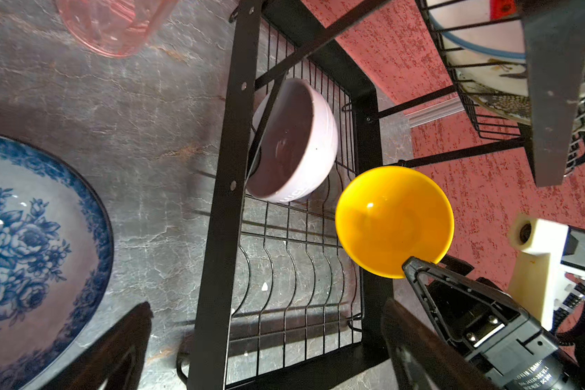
**Question:** Relative to where the hand is now, is the blue-white bowl at pixel (7, 234) left or right?
**Answer:** left

**Question:** Would moving the gripper 7 cm in its pointing direction leave it still before the blue-white bowl at pixel (7, 234)? Yes or no?
**Answer:** no

